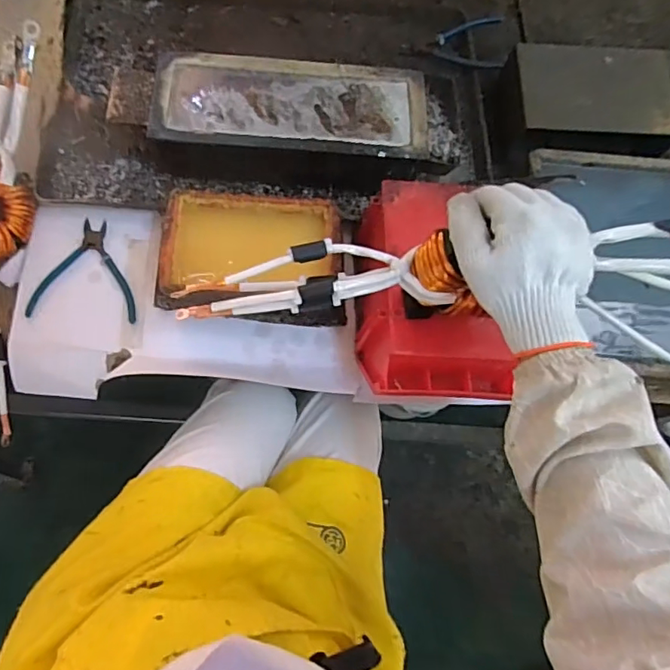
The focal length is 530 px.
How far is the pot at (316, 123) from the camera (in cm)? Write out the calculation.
Edges: (149, 111), (428, 135)
Physical span parallel to the image plane ≈ 36.8 cm
Apparent span = √((428 − 149)² + (135 − 111)²) = 280 px
Distance from the camera = focal length × physical span ÷ apparent span = 530 × 36.8 ÷ 280 = 69.7 cm
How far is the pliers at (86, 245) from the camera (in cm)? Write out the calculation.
Edges: (24, 312), (137, 313)
Physical span parallel to the image plane ≈ 13.9 cm
Apparent span = √((137 − 24)² + (313 − 312)²) = 113 px
Distance from the camera = focal length × physical span ÷ apparent span = 530 × 13.9 ÷ 113 = 65.2 cm
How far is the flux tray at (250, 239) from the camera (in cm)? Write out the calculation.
Edges: (158, 254), (337, 268)
Physical span parallel to the image plane ≈ 21.6 cm
Apparent span = √((337 − 158)² + (268 − 254)²) = 180 px
Distance from the camera = focal length × physical span ÷ apparent span = 530 × 21.6 ÷ 180 = 63.6 cm
